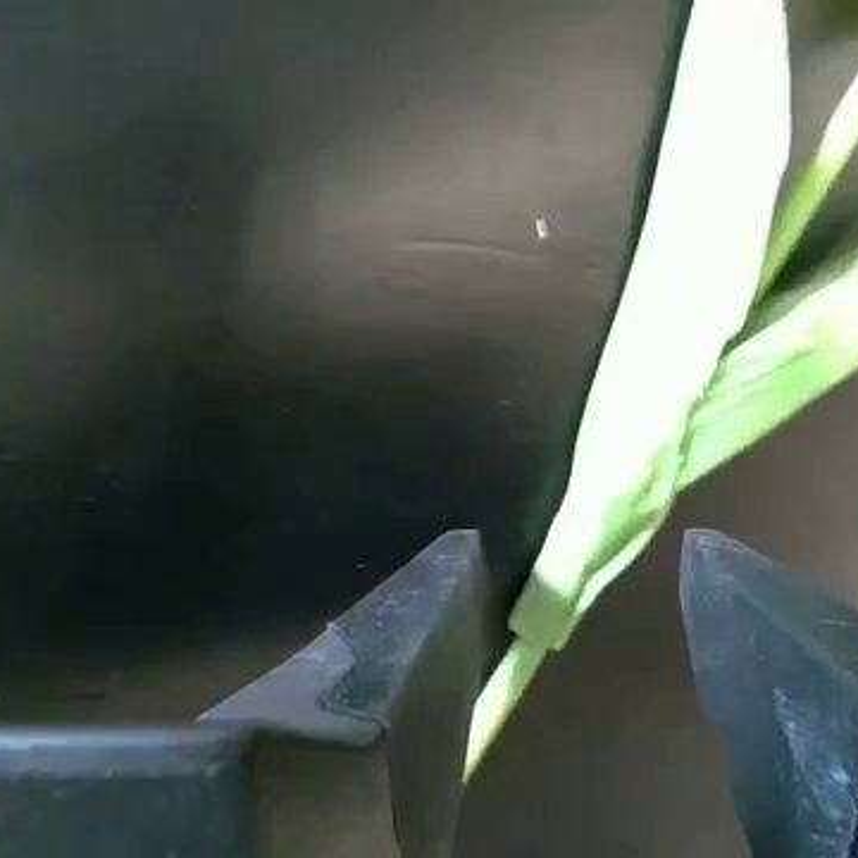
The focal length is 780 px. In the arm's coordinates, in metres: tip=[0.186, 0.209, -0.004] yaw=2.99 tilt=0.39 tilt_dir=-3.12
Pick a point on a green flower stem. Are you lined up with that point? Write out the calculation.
Green flower stem: at (661, 418)
Going straight down, the gripper lands at: (586, 554)
Error right in the image ≈ 0.011 m
Error up in the image ≈ 0.019 m
Image right, in the arm's axes = (cos(yaw), sin(yaw)) = (cos(2.99), sin(2.99)) = (-0.989, 0.151)
Image up, in the arm's axes = (-sin(yaw), cos(yaw)) = (-0.151, -0.989)
Move = error right * image right + error up * image up = 0.011 * (-0.989, 0.151) + 0.019 * (-0.151, -0.989) = (-0.014, -0.017) m
New position = tip + move = (0.186, 0.209) + (-0.014, -0.017) = (0.172, 0.192) m
Length of the move = sqrt((-0.014)^2 + (-0.017)^2) = 0.022 m
Lined up (within 0.02 m)? 0.022 >= 0.02, so no
